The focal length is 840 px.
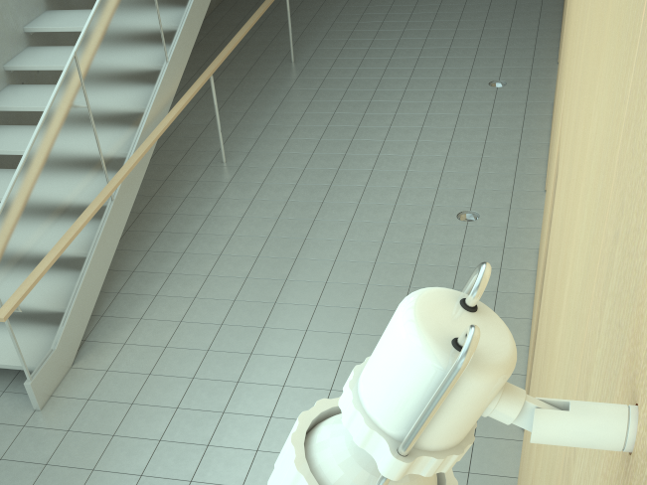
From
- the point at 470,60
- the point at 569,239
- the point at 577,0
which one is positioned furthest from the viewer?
the point at 470,60

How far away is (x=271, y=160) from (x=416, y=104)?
5.99ft

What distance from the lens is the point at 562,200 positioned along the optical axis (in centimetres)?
238

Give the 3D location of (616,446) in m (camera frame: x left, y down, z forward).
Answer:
(-0.16, 0.11, 0.46)

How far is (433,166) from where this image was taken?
831 centimetres

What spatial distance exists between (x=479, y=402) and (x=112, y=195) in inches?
255

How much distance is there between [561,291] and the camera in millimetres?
1699

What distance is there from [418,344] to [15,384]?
5.90m

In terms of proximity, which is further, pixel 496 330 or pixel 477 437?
pixel 477 437

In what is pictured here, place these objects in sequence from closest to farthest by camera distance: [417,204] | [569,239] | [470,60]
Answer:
[569,239] < [417,204] < [470,60]

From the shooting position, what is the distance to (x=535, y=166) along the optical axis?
8.14 meters

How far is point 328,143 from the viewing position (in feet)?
29.3

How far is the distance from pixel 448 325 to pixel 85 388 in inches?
222

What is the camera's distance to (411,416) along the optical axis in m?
0.46

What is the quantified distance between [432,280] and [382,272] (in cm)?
41

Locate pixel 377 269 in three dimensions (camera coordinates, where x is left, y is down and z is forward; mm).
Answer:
(-418, 218, 6808)

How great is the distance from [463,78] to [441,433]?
9958 mm

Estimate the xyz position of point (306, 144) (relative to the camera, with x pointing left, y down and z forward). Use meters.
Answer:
(0.17, -0.91, 8.96)

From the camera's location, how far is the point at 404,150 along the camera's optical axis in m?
8.65

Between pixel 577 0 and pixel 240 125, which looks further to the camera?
pixel 240 125

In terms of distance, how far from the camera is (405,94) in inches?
388

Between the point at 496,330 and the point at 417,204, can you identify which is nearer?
the point at 496,330

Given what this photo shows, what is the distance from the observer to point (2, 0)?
810 centimetres
